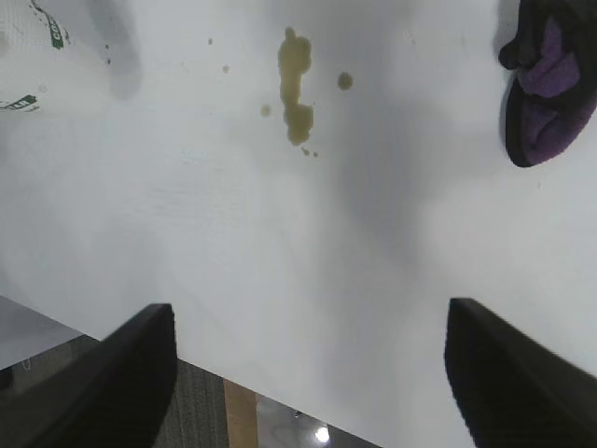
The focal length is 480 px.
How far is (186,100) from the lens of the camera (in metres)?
0.43

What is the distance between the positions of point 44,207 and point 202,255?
0.27 meters

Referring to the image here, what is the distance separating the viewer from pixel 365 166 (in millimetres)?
341

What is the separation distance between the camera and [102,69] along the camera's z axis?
48.9 cm

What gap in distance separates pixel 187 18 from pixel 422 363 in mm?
337

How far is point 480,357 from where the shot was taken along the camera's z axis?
0.10 metres

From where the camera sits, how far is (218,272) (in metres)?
0.44

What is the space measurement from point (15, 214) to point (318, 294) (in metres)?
0.47

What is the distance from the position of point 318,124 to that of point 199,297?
21.2 cm

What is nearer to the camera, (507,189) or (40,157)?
(507,189)

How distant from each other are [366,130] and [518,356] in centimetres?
26.1

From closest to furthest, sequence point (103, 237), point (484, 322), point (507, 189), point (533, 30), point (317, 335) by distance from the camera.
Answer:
point (484, 322) → point (533, 30) → point (507, 189) → point (317, 335) → point (103, 237)

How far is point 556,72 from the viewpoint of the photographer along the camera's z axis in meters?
0.22

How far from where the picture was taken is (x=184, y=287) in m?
0.47

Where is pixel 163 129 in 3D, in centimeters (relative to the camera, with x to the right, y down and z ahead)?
(-13.0, -7.9, 45.2)

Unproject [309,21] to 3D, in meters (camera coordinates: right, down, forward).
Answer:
(0.005, -0.138, 0.346)

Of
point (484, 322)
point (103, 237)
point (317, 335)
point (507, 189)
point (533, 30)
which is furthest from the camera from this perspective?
point (103, 237)

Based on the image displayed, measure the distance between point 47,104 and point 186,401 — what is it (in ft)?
5.33

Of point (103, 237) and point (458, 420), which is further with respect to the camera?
point (103, 237)

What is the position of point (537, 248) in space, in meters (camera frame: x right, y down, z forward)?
(0.140, 0.021, 0.286)

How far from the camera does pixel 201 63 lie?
16.23 inches

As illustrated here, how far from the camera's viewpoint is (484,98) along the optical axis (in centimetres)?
28.8
